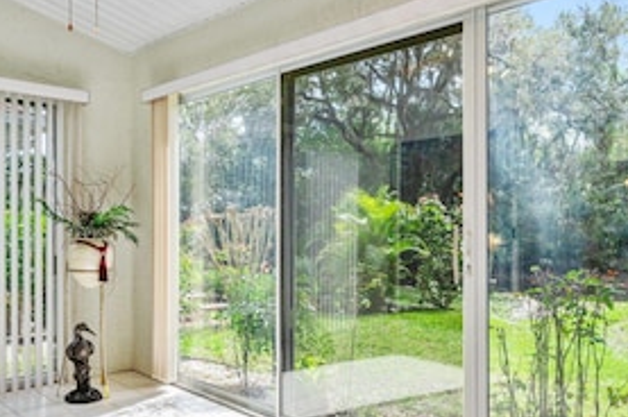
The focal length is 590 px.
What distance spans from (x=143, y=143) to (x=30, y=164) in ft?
2.88

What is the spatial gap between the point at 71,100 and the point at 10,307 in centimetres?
161

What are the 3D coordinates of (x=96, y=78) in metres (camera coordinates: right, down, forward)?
(-1.75, -1.05, 4.82)

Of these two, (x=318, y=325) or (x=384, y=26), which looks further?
(x=318, y=325)

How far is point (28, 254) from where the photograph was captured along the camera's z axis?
14.5 ft

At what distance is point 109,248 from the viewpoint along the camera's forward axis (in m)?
4.41

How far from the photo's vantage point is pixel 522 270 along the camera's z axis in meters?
2.57

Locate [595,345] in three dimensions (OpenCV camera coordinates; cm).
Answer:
(113, 55, 237)

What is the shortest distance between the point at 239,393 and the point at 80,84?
270 cm

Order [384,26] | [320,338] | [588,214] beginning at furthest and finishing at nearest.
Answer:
[320,338] > [384,26] > [588,214]

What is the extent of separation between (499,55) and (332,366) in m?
1.94

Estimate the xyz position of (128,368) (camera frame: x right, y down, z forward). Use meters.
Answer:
(-1.59, 1.37, 5.09)

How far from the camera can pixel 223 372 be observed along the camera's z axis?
169 inches

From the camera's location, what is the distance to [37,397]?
428cm

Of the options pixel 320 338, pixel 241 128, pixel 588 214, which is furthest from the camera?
pixel 241 128

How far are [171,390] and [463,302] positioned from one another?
105 inches

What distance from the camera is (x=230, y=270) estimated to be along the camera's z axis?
4.23 m

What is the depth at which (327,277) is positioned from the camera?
351 centimetres

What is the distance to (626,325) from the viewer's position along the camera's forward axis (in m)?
2.27

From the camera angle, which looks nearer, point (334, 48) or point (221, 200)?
point (334, 48)

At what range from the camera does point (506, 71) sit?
2664mm

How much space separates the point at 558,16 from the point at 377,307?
5.48ft

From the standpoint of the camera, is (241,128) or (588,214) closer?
(588,214)
